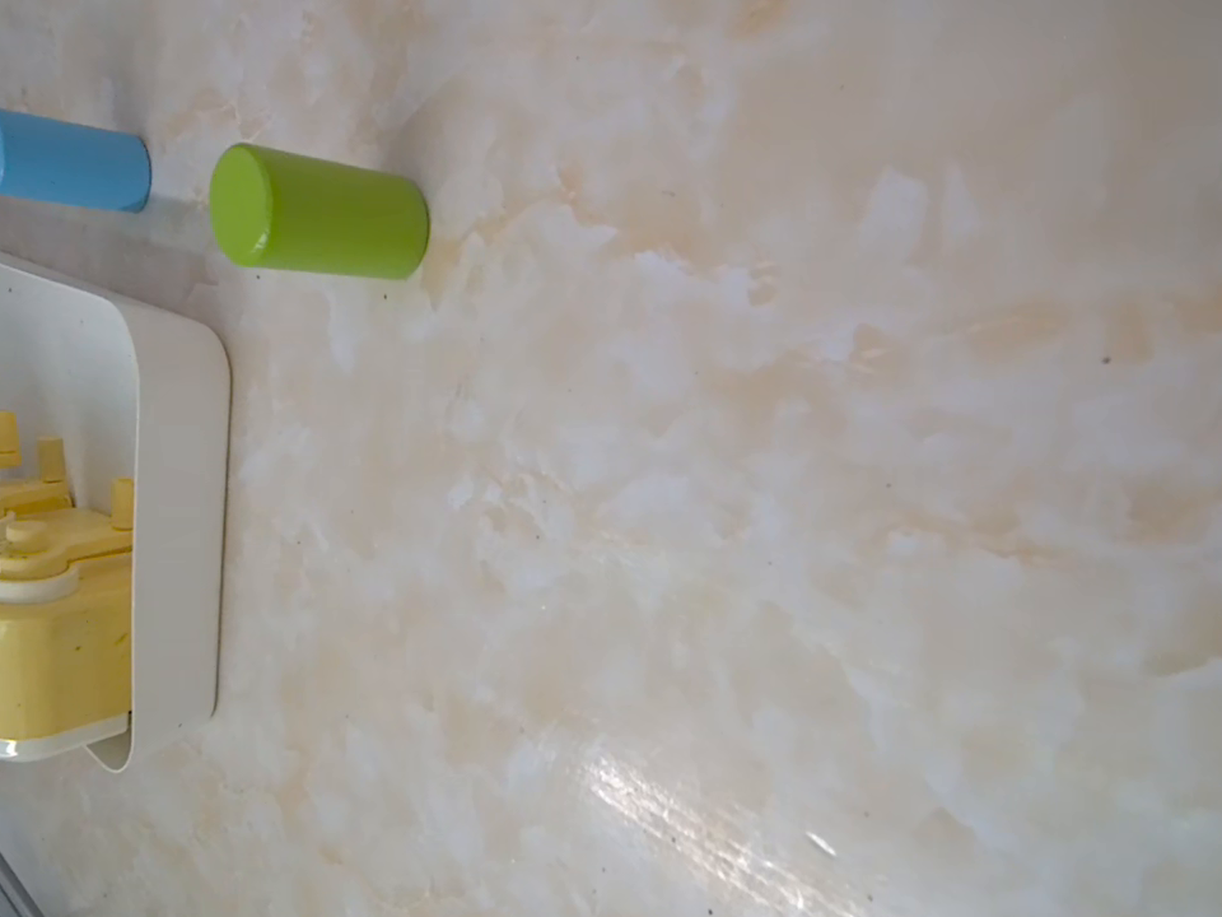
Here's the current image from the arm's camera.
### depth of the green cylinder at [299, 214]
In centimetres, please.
approximately 22.8 centimetres

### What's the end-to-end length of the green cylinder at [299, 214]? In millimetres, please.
approximately 62 millimetres

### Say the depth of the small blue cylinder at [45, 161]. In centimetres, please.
approximately 32.7 centimetres

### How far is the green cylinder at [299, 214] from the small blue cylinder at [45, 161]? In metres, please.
approximately 0.169 metres

